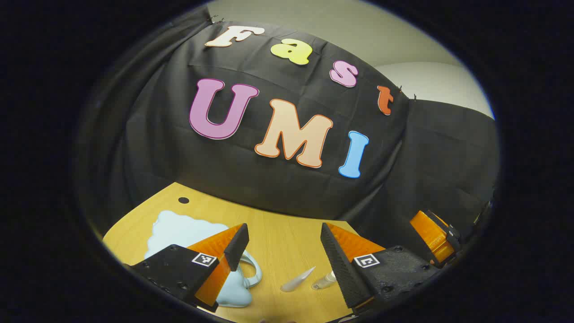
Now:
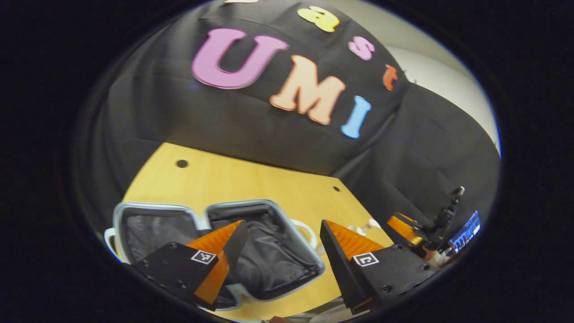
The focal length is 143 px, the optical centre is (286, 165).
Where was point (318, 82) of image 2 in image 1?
[301, 124]
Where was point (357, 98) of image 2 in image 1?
[350, 133]
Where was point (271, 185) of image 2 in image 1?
[260, 229]
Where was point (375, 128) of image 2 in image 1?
[380, 161]
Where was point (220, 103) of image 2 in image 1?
[214, 152]
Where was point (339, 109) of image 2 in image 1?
[330, 149]
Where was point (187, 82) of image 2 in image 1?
[187, 131]
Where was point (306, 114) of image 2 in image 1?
[293, 159]
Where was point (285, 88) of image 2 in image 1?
[267, 136]
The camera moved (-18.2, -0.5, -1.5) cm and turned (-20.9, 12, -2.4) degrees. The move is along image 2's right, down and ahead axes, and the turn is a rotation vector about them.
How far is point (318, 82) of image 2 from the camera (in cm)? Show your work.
Match in image 1: (301, 124)
Lens distortion: too large to triangulate
Depth ≈ 53.6 cm
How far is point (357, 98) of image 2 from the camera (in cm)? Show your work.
Match in image 1: (350, 133)
Lens distortion: too large to triangulate
Depth ≈ 65.3 cm
